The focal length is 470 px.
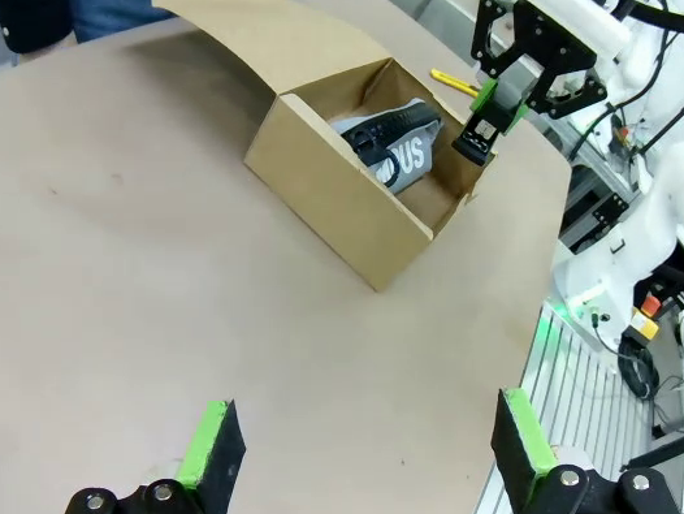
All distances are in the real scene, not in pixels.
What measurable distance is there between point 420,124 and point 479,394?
0.922ft

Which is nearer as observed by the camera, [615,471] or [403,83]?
[403,83]

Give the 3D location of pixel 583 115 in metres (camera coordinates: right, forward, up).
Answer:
(0.974, 1.676, 0.572)

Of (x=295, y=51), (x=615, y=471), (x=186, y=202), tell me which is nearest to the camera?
(x=186, y=202)

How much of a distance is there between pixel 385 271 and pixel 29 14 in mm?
553

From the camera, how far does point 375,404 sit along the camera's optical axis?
37.1 cm

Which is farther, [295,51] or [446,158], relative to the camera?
[446,158]

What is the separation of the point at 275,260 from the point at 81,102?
24.2 cm

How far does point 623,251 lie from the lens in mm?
765

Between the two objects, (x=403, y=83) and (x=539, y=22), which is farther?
(x=403, y=83)

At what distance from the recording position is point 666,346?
0.96m

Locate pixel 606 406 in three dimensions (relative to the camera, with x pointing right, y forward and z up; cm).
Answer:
(50.1, 76.3, -28.0)

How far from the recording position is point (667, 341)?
97.4 centimetres

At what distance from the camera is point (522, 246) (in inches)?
24.67

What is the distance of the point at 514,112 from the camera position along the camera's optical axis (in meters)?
0.38

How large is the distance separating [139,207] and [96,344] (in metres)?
0.12

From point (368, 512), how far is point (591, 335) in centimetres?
71.8

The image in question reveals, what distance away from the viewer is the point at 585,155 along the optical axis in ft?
5.37

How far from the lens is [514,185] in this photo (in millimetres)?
718

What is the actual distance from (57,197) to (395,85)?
1.374 ft

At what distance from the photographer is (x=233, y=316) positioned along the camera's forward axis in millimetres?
351

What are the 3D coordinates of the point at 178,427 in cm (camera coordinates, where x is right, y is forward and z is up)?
(-10.7, 28.3, -11.2)

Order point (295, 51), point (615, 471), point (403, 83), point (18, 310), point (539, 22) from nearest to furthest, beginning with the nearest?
point (18, 310) < point (539, 22) < point (295, 51) < point (403, 83) < point (615, 471)
